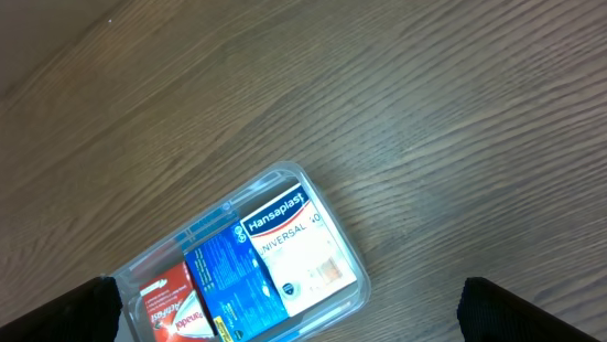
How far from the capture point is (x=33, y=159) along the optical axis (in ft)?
1.695

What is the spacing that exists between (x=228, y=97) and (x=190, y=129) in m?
0.065

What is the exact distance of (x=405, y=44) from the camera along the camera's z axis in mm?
378

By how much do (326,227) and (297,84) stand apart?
0.168 metres

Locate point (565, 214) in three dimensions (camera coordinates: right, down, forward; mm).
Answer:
(232, 38, 327)

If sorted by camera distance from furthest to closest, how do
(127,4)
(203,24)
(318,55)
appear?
(127,4), (203,24), (318,55)

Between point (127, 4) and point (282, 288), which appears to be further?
point (127, 4)

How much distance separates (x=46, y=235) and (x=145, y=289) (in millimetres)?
217

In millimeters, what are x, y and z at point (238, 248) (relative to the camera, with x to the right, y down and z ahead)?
(-68, 81, 373)

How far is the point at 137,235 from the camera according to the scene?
1.484 ft

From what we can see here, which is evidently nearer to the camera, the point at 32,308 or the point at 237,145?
the point at 237,145

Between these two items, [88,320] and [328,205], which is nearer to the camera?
[88,320]

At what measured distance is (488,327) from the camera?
8.4cm

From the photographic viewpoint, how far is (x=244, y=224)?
36.5 cm

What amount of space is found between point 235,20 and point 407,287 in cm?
36.4

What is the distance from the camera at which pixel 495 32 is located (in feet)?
1.164

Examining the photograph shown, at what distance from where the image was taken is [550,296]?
32.5 centimetres

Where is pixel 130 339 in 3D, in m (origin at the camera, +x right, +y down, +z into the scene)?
(-0.219, 0.212, 0.439)

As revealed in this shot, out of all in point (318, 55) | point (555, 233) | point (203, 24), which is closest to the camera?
point (555, 233)

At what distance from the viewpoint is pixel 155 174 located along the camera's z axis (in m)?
0.452

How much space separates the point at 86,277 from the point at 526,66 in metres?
0.574

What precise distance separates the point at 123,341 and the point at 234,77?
0.360 metres

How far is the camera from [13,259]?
510 millimetres
